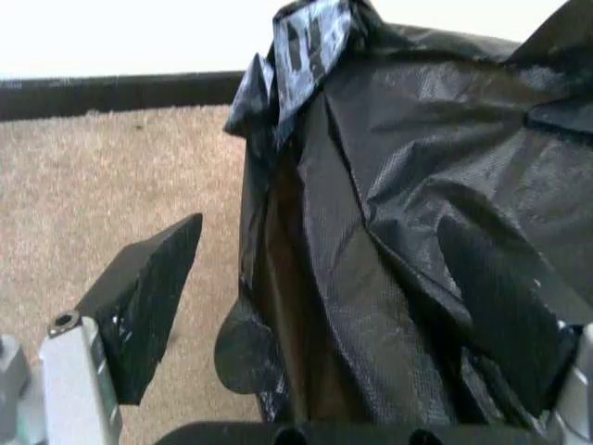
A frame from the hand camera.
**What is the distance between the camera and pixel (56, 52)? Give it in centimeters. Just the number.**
41.6

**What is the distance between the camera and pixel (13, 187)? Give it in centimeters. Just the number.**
42.1

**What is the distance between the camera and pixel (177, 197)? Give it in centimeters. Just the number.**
46.6

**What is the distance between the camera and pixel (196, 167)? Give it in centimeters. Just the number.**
49.4

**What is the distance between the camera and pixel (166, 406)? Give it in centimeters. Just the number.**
35.4

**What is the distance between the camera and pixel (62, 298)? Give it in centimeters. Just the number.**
37.9

